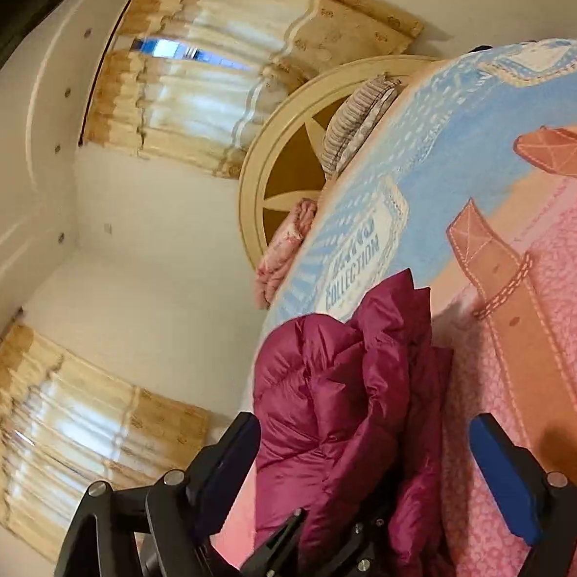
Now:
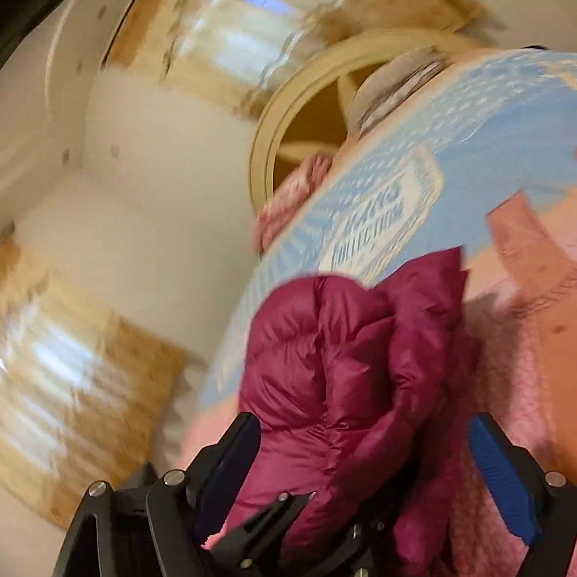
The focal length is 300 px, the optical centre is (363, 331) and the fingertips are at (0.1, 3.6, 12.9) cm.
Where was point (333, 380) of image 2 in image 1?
[318, 402]
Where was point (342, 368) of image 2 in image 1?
[324, 390]
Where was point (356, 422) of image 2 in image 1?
[342, 434]
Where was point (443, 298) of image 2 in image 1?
[398, 317]
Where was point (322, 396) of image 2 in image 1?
[315, 419]
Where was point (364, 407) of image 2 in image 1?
[347, 420]
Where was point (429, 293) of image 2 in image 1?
[386, 314]
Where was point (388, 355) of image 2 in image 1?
[362, 373]
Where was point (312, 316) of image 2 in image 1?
[298, 353]
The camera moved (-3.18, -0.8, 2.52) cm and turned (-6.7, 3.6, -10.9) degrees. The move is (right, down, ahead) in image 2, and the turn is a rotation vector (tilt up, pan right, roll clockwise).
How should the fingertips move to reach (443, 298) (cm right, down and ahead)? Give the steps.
Match in image 1: (398, 317)
Lens distortion: small
Corrected for the turn = (398, 317) rotated by (6.7, -3.6, 10.9) degrees = (385, 287)
Disparity in x = 385 − 443 = -58 px
Pixels from centre = 385 − 363 = 22 px
Depth = (focal length × move right − pixels from centre × move ahead) / disparity = (300 × (-3.18) − 22 × 2.52) / (-58) = (-954 − 55.44) / (-58) = -1009.44 / (-58) = 17.4 cm
Right of the camera ≈ 4.8 cm
Down from the camera ≈ -2.0 cm
Offset = (right, down, depth) − fingertips = (4.8, -2.0, 17.4) − (0.1, 3.6, 12.9) = (4.7, -5.6, 4.5) cm
Between the fingers? no
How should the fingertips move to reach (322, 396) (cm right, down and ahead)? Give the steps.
Match in image 1: (315, 419)
Lens distortion: small
Corrected for the turn = (315, 419) rotated by (6.7, -3.6, 10.9) degrees = (285, 371)
Disparity in x = 285 − 322 = -37 px
Pixels from centre = 285 − 363 = -78 px
Depth = (focal length × move right − pixels from centre × move ahead) / disparity = (300 × (-3.18) − (-78) × 2.52) / (-37) = (-954 − (-196.56)) / (-37) = -757.44 / (-37) = 20.5 cm
Right of the camera = (x − centre x) × depth / focal length = (322 − 363) × 20.5 / 300 = -2.8 cm
Down from the camera = (y − centre y) × depth / focal length = (396 − 331) × 20.5 / 300 = 4.4 cm
Offset = (right, down, depth) − fingertips = (-2.8, 4.4, 20.5) − (0.1, 3.6, 12.9) = (-2.9, 0.8, 7.6) cm
Between the fingers? no
